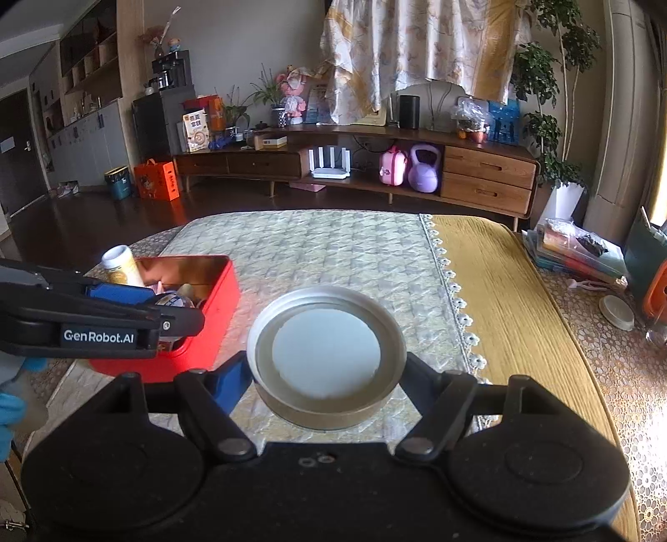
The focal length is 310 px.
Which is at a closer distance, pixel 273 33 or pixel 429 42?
pixel 429 42

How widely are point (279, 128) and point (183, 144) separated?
0.885 metres

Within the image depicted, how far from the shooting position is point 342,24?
1.326m

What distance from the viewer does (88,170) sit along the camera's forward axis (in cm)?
269.8

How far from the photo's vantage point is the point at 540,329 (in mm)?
352

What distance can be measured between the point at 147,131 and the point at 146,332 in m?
2.760

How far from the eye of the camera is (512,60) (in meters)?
1.073

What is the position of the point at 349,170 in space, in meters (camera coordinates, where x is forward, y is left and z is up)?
(1.818, -0.138, 0.700)

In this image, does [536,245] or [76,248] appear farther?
[76,248]

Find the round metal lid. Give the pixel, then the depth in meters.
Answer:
(326,353), 0.130 meters

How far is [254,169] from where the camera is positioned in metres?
1.914

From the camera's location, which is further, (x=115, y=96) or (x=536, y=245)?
(x=115, y=96)

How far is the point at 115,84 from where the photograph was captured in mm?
2057

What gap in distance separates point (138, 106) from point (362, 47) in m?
1.881

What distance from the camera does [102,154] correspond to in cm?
245.4

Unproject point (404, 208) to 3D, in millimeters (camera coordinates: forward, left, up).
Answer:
(1764, -453, 453)

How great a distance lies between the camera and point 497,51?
1.127 m

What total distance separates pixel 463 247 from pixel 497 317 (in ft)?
0.606
